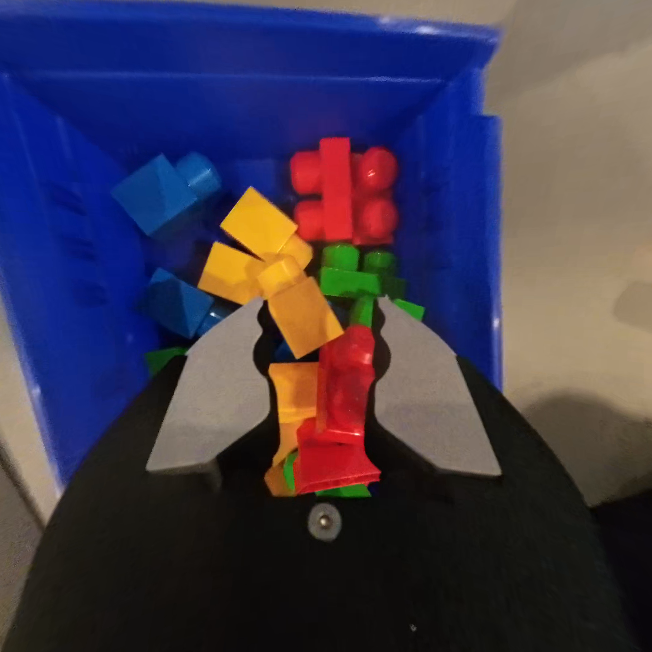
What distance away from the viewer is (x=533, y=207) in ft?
0.850

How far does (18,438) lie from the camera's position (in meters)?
0.199

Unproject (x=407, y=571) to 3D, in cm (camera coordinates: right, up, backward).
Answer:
(1.2, -3.7, -4.5)

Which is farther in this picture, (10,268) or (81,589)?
(10,268)

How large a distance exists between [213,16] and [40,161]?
9.4cm

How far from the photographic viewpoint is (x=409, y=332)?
0.338ft

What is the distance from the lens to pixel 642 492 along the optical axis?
1.139 ft

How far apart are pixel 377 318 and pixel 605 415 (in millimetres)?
353

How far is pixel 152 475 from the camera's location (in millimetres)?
60

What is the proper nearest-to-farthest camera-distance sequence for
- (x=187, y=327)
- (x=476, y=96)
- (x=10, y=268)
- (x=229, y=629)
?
(x=229, y=629) → (x=10, y=268) → (x=476, y=96) → (x=187, y=327)

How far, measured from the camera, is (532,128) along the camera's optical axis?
24.7 cm

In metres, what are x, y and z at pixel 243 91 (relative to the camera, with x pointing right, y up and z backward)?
(-0.040, 0.114, -0.138)

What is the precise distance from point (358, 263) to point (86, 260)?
16.9 cm

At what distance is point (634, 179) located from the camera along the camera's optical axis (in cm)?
27.7

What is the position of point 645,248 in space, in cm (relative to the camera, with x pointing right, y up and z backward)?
(32.0, 7.8, -29.2)

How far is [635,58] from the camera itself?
257mm

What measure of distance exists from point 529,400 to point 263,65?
1.122 ft

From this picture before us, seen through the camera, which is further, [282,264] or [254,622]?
[282,264]

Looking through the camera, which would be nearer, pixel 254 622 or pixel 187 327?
pixel 254 622

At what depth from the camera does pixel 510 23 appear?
22.9 cm

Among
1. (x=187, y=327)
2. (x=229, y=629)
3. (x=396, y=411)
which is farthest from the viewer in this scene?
(x=187, y=327)

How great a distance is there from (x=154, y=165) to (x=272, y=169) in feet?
0.250

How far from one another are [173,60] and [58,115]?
6.9 cm
